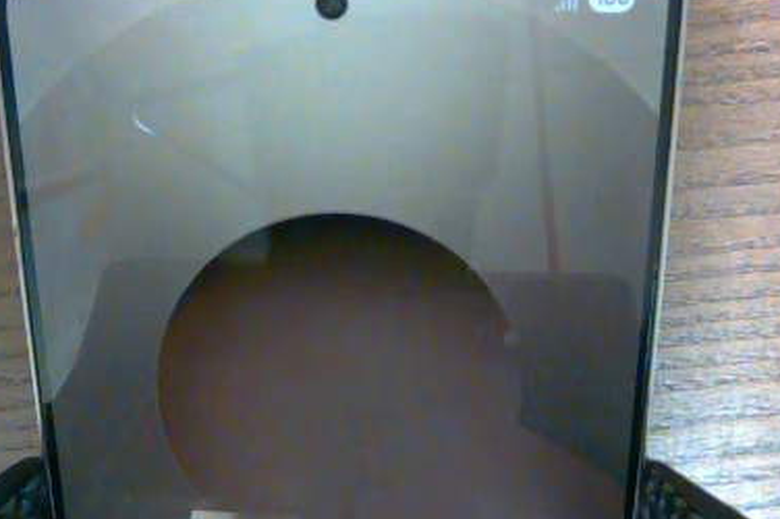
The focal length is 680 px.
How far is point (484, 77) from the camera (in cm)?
7.9
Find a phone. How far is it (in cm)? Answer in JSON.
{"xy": [341, 144], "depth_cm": 8.0}
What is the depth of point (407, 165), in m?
0.081
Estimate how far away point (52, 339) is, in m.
0.086
